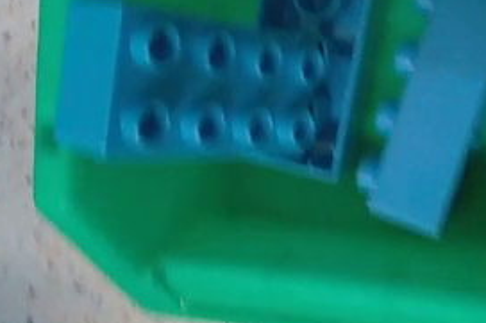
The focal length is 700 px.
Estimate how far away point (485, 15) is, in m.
0.17
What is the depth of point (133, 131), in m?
0.14
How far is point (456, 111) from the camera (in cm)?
17.1
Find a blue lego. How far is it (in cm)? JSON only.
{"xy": [410, 182], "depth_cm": 17.6}
